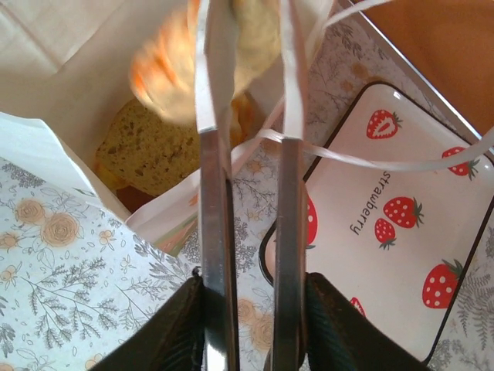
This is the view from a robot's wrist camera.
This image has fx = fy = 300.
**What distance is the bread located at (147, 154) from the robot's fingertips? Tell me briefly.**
19.3 cm, roughly.

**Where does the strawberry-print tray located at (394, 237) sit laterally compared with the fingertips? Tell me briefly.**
Close to 20.4 cm to the right.

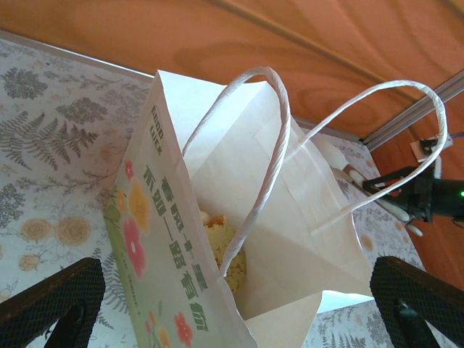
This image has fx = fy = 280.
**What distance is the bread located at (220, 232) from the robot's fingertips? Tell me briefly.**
21.6 cm, roughly.

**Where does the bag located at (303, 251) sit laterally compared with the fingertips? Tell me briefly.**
Close to 6.3 cm to the right.

